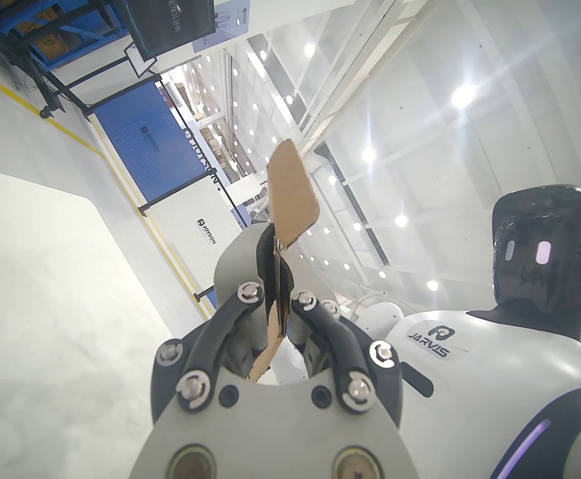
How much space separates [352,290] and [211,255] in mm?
5966

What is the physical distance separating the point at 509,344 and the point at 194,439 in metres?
0.392

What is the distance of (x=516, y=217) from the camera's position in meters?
0.354

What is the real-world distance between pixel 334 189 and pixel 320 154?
1076mm

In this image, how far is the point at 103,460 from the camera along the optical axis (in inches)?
10.71

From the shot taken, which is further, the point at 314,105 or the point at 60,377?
the point at 314,105

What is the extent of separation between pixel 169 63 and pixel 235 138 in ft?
13.535

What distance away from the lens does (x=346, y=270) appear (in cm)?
753.8

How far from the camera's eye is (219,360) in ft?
0.220

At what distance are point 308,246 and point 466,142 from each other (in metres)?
5.466

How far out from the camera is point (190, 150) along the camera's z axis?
3.014 metres

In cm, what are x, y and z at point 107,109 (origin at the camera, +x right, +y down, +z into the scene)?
(-231.1, -181.2, 278.4)

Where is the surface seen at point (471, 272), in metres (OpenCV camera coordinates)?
(4.124, 0.632, 4.424)

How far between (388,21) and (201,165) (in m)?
3.658

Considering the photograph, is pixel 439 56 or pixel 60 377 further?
pixel 439 56

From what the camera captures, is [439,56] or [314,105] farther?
[314,105]

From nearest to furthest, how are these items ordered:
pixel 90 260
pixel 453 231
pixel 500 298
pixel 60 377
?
pixel 60 377 → pixel 500 298 → pixel 90 260 → pixel 453 231

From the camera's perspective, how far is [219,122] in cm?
630.7

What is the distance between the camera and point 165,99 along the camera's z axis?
10.578ft

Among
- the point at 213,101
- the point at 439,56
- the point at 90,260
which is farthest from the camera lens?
the point at 213,101

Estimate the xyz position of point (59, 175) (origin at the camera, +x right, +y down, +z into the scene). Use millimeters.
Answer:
(-1704, -531, 1582)

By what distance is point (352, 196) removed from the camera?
246.35 inches

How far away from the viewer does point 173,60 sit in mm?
2766
